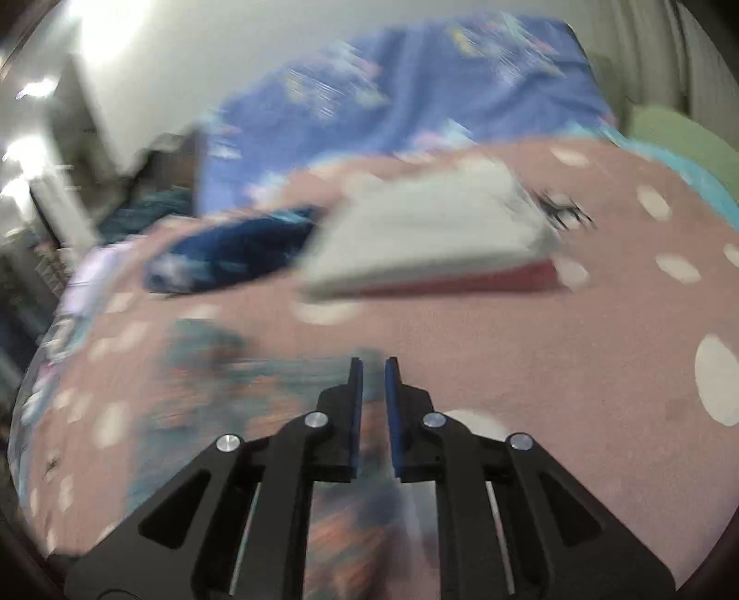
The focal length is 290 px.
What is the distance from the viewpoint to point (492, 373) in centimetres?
14.7

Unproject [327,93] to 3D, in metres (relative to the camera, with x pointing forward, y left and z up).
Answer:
(0.739, 0.140, 0.642)

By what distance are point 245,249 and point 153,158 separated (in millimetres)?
1237

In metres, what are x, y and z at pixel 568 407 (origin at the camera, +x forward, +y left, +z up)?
(0.114, -0.103, -0.060)

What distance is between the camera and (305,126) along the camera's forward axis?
31.23 inches

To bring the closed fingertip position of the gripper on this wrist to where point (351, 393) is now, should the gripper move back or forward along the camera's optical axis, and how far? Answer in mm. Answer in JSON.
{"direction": "back", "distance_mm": 33}

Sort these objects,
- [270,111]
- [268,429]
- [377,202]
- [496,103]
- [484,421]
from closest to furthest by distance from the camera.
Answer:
[484,421]
[268,429]
[377,202]
[496,103]
[270,111]

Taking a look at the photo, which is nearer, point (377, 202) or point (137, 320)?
point (377, 202)

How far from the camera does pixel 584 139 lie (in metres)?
0.392

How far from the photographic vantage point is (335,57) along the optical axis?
68.6 centimetres

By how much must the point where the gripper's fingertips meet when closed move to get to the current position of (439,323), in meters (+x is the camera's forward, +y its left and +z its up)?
(0.058, -0.045, 0.016)

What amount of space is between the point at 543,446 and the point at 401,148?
81.0 centimetres

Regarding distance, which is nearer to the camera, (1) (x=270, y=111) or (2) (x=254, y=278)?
(2) (x=254, y=278)

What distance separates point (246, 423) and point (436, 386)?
126 mm

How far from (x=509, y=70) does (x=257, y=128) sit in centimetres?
86.2

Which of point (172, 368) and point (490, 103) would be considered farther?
point (490, 103)

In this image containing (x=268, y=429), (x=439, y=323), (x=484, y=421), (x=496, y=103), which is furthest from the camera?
(x=496, y=103)

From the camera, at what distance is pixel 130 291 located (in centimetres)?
53.8

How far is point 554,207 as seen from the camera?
0.322 meters

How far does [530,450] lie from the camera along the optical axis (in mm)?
61

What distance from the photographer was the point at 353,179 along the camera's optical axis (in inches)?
19.15

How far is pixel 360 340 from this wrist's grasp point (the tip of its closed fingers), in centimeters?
6.6

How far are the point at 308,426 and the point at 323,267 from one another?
0.183m

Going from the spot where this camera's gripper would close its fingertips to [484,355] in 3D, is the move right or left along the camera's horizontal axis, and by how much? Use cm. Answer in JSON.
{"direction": "right", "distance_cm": 6.7}

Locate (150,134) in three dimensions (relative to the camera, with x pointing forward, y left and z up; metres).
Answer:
(1.035, 1.231, 0.888)

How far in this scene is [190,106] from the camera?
91.8cm

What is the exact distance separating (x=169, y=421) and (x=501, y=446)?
22.6 cm
